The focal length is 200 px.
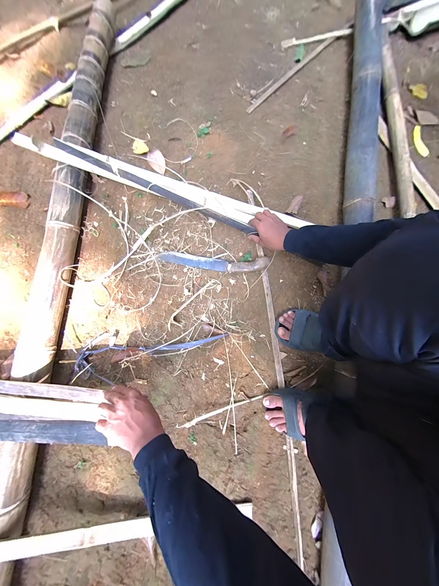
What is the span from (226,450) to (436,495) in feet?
1.626

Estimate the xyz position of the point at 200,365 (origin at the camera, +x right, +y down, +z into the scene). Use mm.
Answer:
(-56, 216, 583)

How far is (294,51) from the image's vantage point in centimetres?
91.1

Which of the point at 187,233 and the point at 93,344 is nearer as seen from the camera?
the point at 93,344

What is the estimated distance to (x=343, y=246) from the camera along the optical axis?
1.371 ft

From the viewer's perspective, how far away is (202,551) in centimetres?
19.6

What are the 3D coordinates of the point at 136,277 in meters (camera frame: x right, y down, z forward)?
(-0.265, -0.050, 0.624)

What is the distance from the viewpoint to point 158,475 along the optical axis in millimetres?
272

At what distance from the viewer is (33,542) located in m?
0.432

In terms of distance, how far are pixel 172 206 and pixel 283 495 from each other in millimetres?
937

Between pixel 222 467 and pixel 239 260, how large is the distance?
596 millimetres

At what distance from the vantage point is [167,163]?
728 millimetres

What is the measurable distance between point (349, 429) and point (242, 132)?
3.201 feet

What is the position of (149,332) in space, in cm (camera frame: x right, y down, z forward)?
(-21.2, 11.8, 59.3)

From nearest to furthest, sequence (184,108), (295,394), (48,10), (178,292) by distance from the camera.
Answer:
1. (295,394)
2. (178,292)
3. (184,108)
4. (48,10)

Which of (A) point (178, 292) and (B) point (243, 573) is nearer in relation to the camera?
(B) point (243, 573)

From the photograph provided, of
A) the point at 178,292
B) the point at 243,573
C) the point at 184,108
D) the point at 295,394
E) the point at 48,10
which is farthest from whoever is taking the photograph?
the point at 48,10

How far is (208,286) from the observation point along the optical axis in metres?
0.605

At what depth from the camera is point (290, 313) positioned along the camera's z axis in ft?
1.945

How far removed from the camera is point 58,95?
0.744 meters

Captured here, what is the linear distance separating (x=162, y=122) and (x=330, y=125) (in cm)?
68.3

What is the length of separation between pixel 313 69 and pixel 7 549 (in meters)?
1.849

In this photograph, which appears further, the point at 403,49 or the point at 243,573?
the point at 403,49
